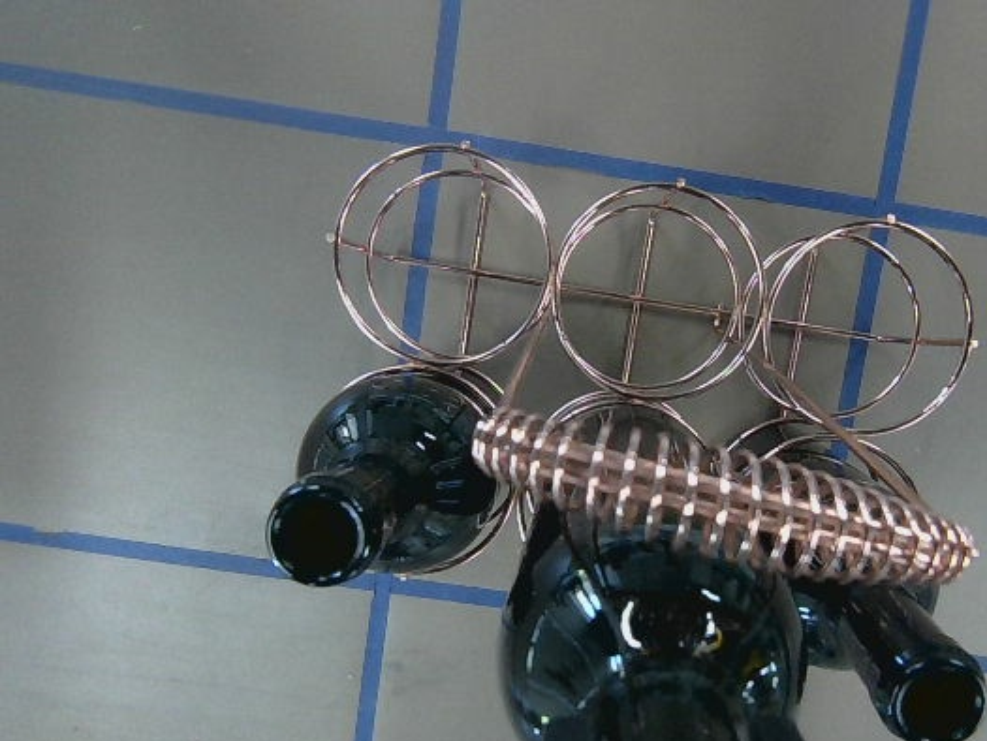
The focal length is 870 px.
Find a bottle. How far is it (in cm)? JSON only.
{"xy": [390, 493], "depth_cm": 24.3}
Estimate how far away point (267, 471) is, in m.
0.469
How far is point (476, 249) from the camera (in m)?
0.450
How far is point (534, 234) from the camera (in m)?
0.453
